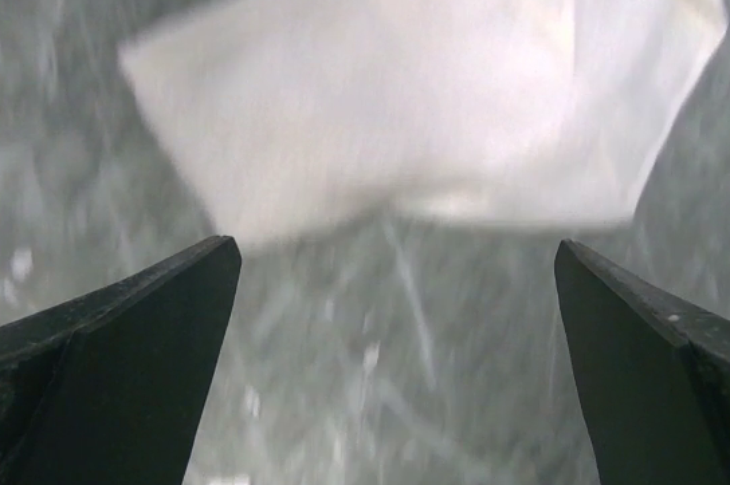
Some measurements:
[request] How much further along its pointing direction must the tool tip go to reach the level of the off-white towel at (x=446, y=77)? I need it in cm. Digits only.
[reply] 12.4
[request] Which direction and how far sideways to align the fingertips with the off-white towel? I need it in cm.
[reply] right 1.7
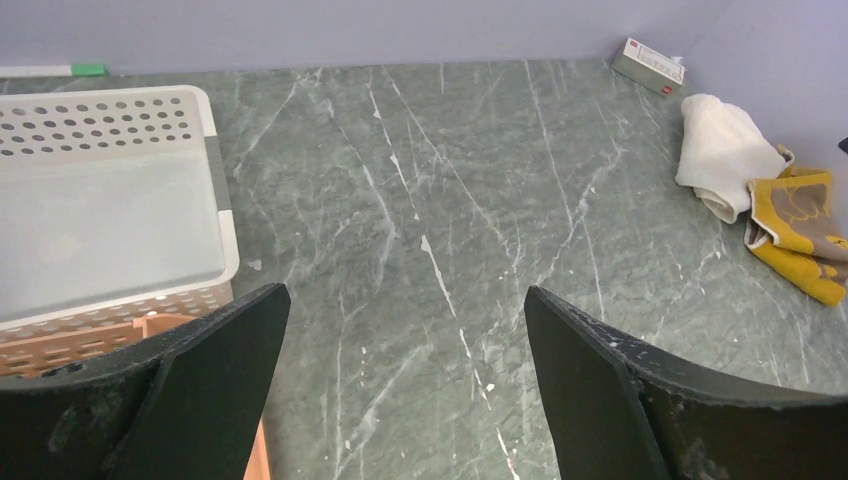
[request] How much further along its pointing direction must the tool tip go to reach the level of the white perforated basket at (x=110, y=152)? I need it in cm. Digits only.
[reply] 25.6
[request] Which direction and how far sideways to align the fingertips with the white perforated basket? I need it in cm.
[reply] left 30.9
